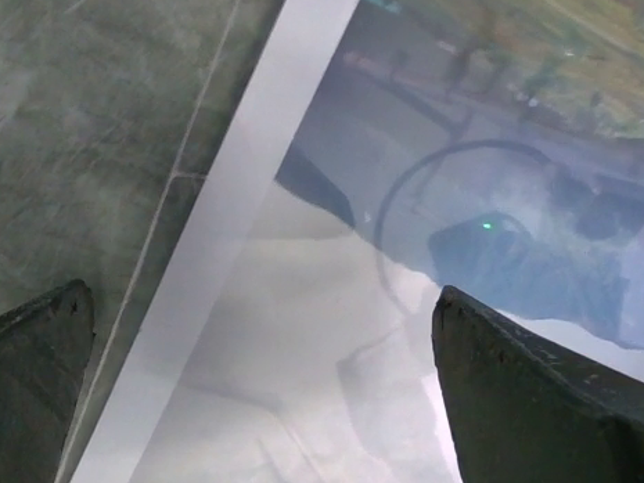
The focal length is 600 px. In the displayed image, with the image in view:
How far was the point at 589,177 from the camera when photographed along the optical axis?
7.79 inches

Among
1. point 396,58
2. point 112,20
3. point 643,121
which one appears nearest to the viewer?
point 112,20

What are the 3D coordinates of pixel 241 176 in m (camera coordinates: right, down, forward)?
(-0.020, -0.016, 0.146)

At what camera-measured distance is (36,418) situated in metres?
0.113

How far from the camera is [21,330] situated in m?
0.106

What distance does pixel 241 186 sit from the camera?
14.7 centimetres

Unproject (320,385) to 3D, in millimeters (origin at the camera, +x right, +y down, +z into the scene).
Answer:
(-1, 45, 190)

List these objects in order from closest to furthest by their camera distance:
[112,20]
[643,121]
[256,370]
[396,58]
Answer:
1. [112,20]
2. [396,58]
3. [256,370]
4. [643,121]

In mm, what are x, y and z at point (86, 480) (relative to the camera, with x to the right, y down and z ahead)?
(-69, 70, 171)

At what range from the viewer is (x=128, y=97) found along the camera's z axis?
131 millimetres

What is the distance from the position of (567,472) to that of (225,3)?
0.362 feet

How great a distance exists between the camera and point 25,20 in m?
0.115

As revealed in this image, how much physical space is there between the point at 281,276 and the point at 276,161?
34 mm

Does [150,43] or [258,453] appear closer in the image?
[150,43]

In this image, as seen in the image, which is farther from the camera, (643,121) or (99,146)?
(643,121)

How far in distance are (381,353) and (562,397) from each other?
11.3 cm

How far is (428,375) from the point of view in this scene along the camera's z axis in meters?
0.209

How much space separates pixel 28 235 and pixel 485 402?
0.347 feet

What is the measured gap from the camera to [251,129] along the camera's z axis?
141 mm

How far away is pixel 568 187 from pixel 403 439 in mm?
105

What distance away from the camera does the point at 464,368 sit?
12.5cm

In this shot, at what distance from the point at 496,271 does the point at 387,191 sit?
5.7 centimetres
